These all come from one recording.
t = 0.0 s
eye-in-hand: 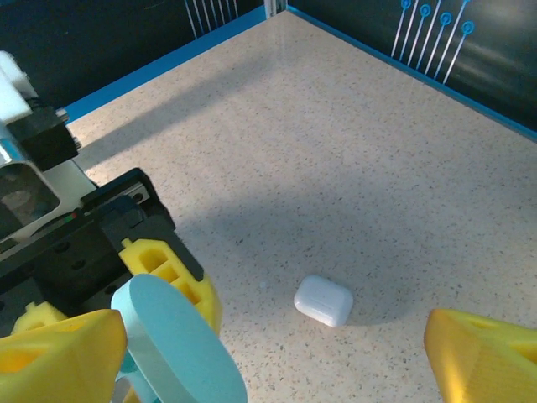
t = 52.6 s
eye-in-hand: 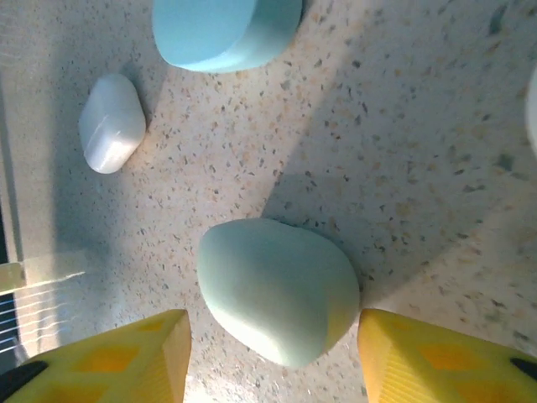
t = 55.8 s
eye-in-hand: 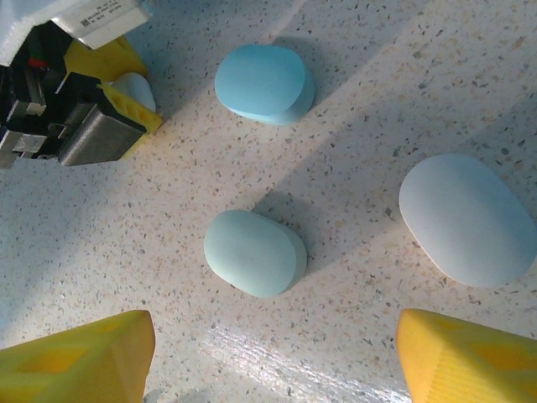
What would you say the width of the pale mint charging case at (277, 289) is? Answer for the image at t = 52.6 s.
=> approximately 57 millimeters
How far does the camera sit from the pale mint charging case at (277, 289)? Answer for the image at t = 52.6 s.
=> approximately 95 millimeters
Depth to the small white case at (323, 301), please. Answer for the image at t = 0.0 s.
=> approximately 346 millimeters
